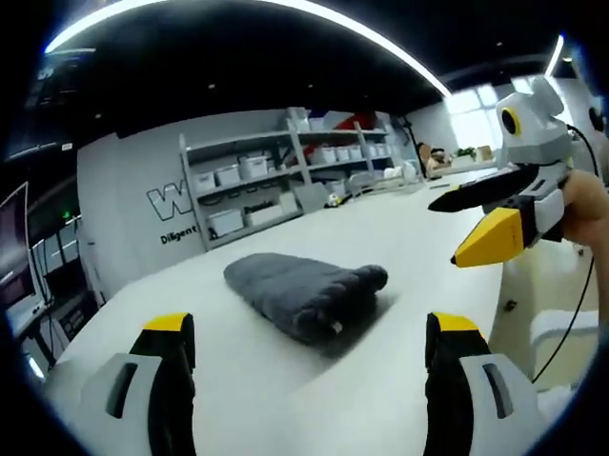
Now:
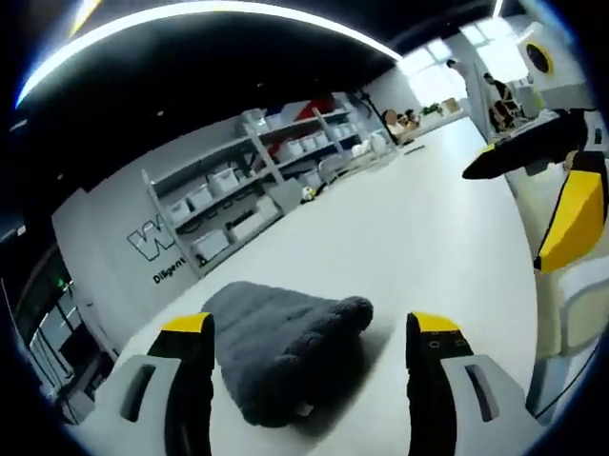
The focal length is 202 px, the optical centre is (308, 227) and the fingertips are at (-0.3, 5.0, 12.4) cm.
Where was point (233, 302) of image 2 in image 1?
[263, 264]
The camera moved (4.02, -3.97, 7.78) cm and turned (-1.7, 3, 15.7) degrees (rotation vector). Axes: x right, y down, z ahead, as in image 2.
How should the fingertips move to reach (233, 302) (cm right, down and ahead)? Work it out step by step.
Match in image 1: (263, 264)
Lens distortion: too large to triangulate
Depth by eye ≈ 28.8 cm
Right of the camera ≈ -12.0 cm
Down from the camera ≈ 11.8 cm
From the fingertips = (right, down, depth) − fingertips = (-12.0, 11.8, 28.8) − (-0.3, 5.0, 12.4) = (-11.7, 6.8, 16.4) cm
Would the fingertips close on that exact spot? no
